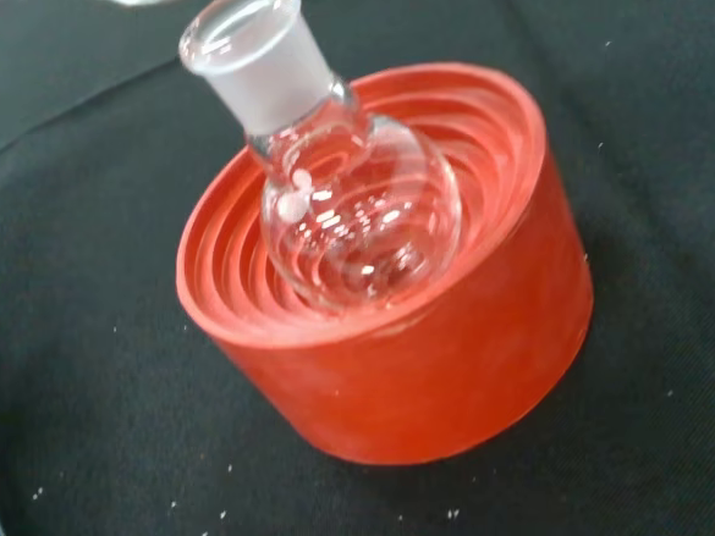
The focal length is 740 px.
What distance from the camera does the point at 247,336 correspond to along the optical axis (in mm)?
157

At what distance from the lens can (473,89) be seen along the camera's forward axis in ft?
0.612

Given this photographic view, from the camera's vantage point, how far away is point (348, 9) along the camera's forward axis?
359mm

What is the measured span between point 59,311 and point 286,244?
0.147 meters

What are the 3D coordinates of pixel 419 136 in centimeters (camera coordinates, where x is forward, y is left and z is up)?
(18.1, -1.5, 3.2)

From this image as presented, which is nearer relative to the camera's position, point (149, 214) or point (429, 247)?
point (429, 247)

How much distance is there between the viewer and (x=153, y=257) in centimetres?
28.5

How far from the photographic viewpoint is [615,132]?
0.741 feet

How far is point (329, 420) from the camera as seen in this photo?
170 mm

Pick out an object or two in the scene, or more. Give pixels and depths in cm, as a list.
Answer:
- red ribbed stand (450, 355): 15.4 cm
- little round-bottom flask (351, 210): 17.1 cm

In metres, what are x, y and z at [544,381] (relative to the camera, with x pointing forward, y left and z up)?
(0.173, -0.043, -0.026)

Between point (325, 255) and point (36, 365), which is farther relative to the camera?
point (36, 365)

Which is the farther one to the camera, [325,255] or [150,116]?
[150,116]

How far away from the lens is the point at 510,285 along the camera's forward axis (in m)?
0.154

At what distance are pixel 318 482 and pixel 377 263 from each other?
5.8cm

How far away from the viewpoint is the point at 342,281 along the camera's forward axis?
174mm

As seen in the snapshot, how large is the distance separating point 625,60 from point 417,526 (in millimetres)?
167

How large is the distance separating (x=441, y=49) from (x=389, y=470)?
184 mm
